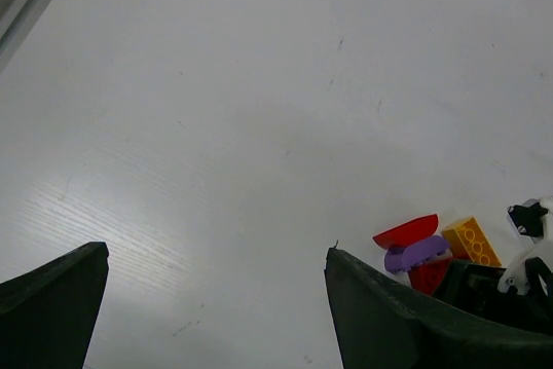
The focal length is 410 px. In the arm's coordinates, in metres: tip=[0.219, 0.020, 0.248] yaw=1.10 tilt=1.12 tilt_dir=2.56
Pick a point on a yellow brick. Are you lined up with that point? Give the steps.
Yellow brick: pixel (464, 234)
Spot straight below the gripper: (164, 283)
Offset right in the picture ≈ 0.317 m
Offset up in the picture ≈ 0.058 m
Picture right, in the arm's axes = (cos(yaw), sin(yaw)) = (cos(1.10), sin(1.10)) = (0.454, 0.891)
Picture up, in the arm's axes = (-sin(yaw), cos(yaw)) = (-0.891, 0.454)
Move = offset right × picture right + offset up × picture up = 0.317 × (0.454, 0.891) + 0.058 × (-0.891, 0.454) = (0.092, 0.309) m
Goal = tip + move = (0.219, 0.020) + (0.092, 0.309) = (0.311, 0.329) m
Distance to move = √(0.092² + 0.309²) = 0.322 m
Lined up (within 0.02 m)? 0.322 ≥ 0.02, so no
